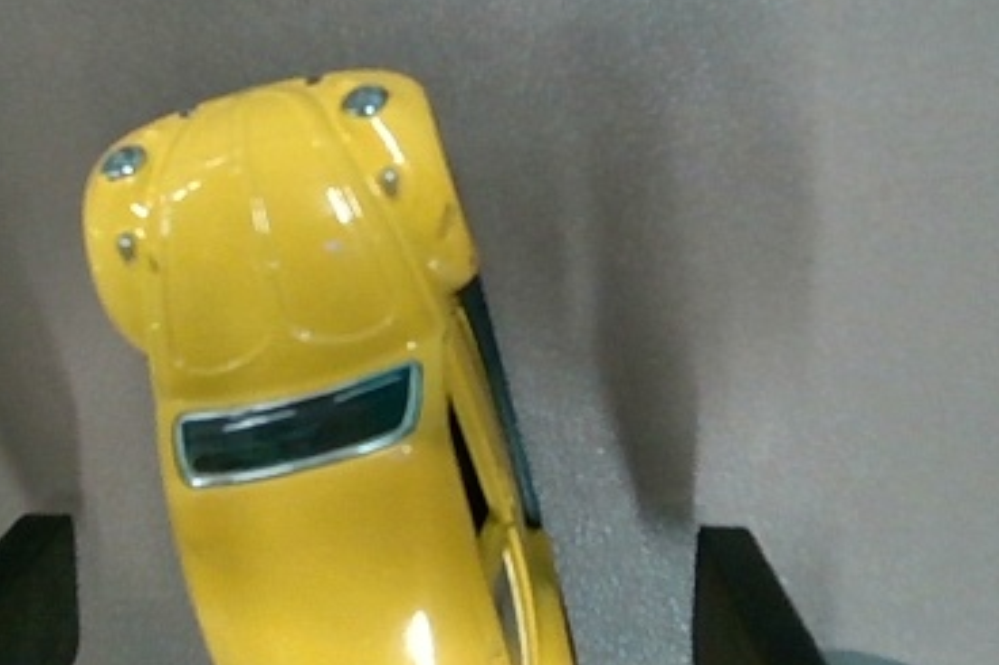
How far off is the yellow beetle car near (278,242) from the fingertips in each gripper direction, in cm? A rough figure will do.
Left: 1 centimeter, then up: 6 centimeters, then back: 4 centimeters.

